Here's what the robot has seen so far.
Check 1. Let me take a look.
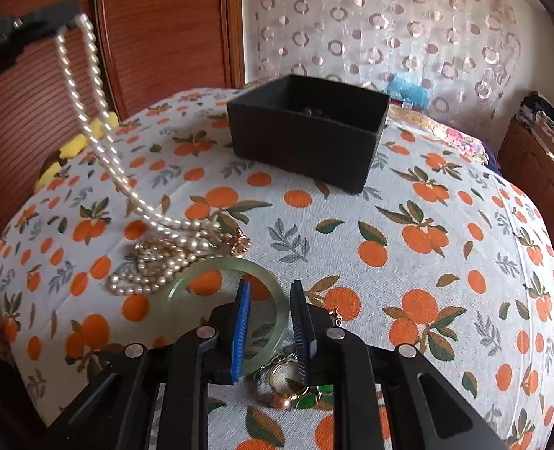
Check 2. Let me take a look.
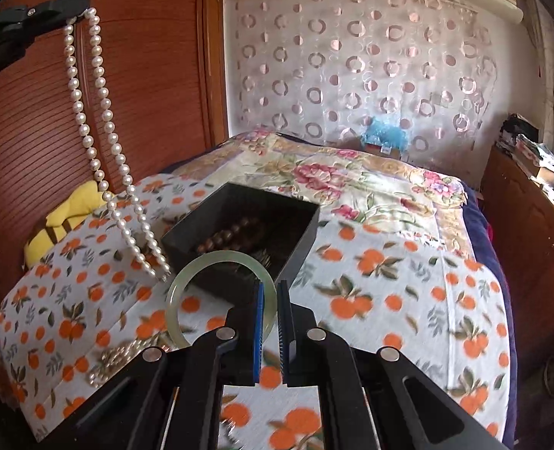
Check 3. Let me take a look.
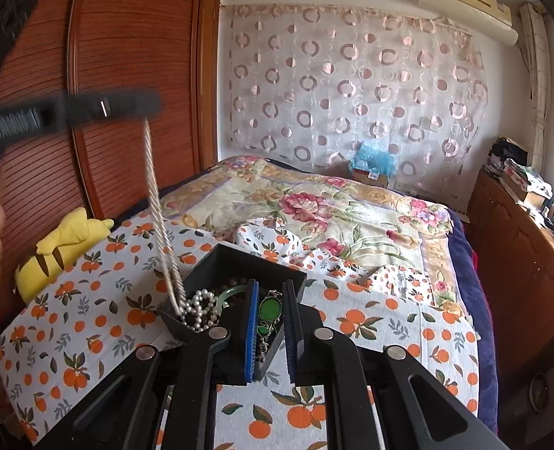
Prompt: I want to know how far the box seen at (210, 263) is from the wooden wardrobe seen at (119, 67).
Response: 937 mm or so.

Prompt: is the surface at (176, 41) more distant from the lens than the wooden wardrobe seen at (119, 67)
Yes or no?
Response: yes

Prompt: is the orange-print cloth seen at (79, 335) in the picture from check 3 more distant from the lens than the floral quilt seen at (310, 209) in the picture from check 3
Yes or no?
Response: no

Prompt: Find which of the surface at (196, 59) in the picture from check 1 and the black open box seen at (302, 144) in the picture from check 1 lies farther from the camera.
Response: The surface at (196, 59) in the picture from check 1 is farther.

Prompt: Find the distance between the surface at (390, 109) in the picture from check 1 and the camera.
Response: It's 1068 mm away.

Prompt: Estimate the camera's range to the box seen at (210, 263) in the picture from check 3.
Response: Roughly 302 mm.

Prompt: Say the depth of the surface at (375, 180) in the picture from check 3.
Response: Around 1679 mm.

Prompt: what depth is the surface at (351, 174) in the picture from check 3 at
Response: About 1776 mm.

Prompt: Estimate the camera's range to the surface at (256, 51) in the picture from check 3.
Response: It's 1668 mm away.

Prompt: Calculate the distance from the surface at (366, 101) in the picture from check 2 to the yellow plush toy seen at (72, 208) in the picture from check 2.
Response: The distance is about 2007 mm.

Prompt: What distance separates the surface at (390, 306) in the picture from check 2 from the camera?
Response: Approximately 219 mm.

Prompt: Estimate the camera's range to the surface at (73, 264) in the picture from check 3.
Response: About 318 mm from the camera.

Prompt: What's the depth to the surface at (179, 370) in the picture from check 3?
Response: It's 56 mm away.

